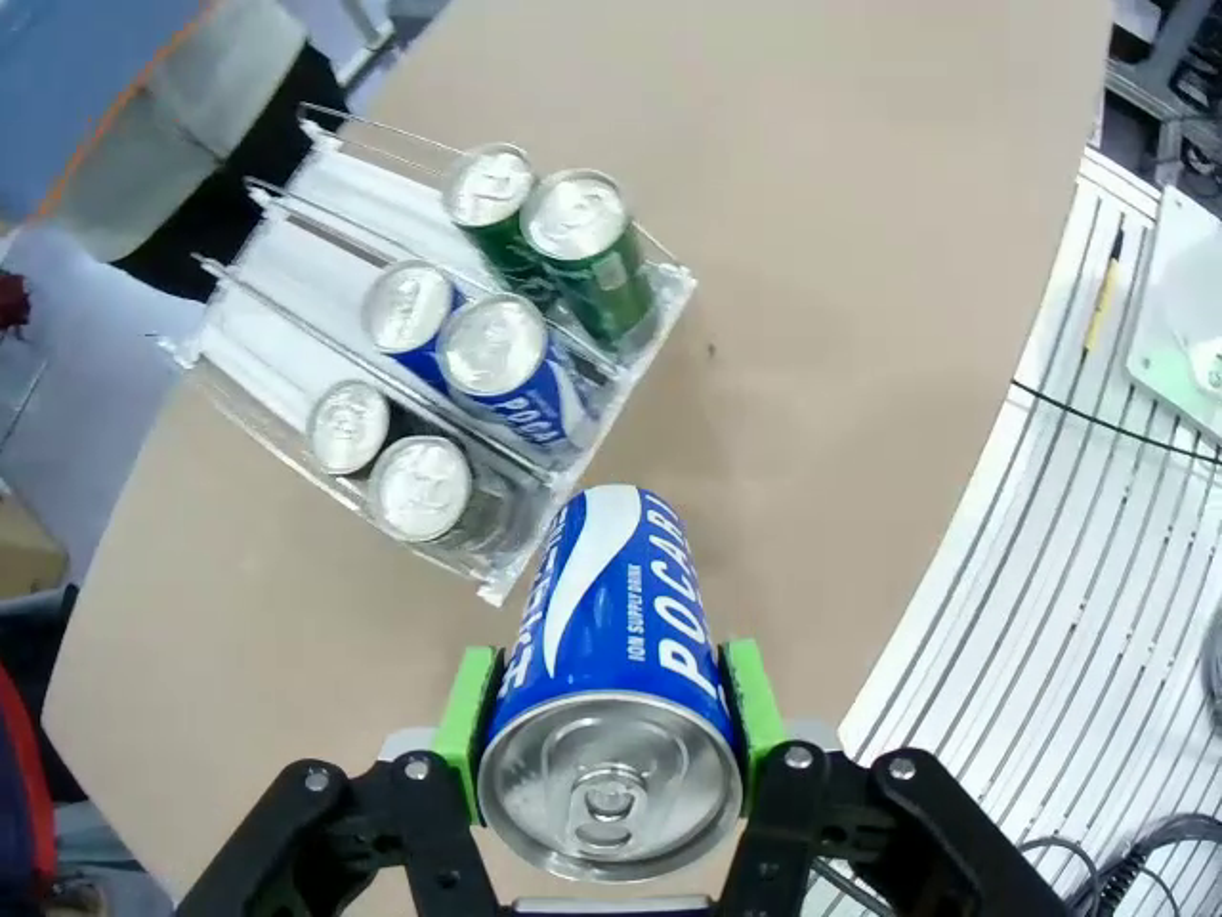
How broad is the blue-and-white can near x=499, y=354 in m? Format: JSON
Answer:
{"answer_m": 0.048}
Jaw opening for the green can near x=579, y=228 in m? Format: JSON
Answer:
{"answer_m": 0.047}
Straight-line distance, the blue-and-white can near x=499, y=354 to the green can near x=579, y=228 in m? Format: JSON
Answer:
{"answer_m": 0.073}
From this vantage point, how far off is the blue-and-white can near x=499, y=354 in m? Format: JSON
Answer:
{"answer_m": 0.312}
